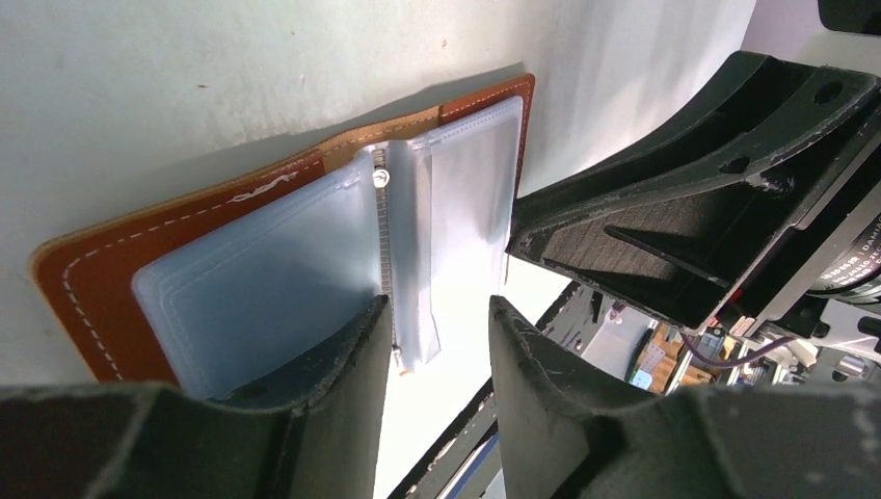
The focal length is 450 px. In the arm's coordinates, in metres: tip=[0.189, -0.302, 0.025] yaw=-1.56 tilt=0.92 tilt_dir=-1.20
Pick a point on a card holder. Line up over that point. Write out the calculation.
Card holder: pixel (246, 296)
Going straight down, the gripper lands at: (420, 295)
Offset right in the picture ~ -0.056 m
Offset up in the picture ~ 0.036 m
Picture right, in the arm's axes = (cos(yaw), sin(yaw)) = (cos(-1.56), sin(-1.56)) = (0.011, -1.000)
Picture up, in the arm's axes = (-sin(yaw), cos(yaw)) = (1.000, 0.011)
Move = offset right * picture right + offset up * picture up = -0.056 * (0.011, -1.000) + 0.036 * (1.000, 0.011) = (0.035, 0.056) m
New position = tip + move = (0.189, -0.302) + (0.035, 0.056) = (0.224, -0.246) m
Distance to move = sqrt(0.035**2 + 0.056**2) = 0.066 m
Already lined up (within 0.02 m)? 0.066 >= 0.02, so no
